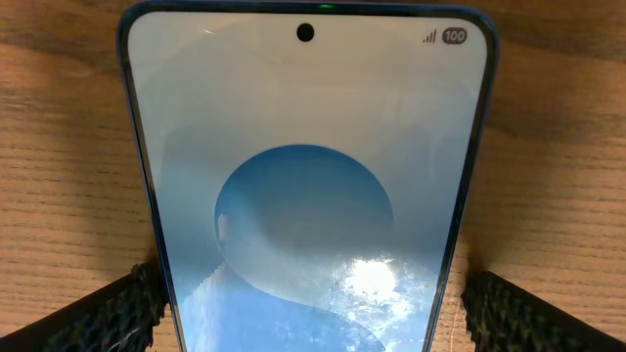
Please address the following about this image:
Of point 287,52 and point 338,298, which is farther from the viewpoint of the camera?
point 338,298

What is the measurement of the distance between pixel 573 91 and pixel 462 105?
0.099 feet

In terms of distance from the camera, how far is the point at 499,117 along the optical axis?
0.245 feet

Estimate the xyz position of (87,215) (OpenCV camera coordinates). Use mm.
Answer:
(-62, 11, 86)

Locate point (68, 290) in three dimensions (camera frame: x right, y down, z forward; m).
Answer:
(-0.076, 0.035, 0.096)

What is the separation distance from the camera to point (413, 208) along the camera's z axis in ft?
0.24

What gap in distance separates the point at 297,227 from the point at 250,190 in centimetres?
1.5

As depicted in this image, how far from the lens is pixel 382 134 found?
0.07m

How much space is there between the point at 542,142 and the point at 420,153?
0.03 meters

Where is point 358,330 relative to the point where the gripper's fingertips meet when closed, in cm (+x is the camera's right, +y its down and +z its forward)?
(1.3, 1.0, -0.5)

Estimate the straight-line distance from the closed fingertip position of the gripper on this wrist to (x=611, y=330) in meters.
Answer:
0.10

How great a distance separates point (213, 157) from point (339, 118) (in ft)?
0.10

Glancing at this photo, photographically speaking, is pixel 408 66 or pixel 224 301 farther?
pixel 224 301

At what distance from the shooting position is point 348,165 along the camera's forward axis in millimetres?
71

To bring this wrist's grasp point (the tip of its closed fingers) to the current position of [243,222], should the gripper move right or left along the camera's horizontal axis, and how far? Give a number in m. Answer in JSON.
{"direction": "left", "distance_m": 0.017}

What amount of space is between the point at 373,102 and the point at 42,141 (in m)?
0.08

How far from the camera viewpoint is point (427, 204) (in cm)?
7.4

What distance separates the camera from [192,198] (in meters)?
0.07

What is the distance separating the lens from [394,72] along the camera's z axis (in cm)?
6.3

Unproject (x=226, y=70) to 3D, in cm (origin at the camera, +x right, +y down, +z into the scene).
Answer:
(-1.8, -2.1, 6.3)

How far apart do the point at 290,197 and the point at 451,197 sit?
37 millimetres

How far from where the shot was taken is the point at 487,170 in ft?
0.26

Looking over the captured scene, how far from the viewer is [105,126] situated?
76 millimetres
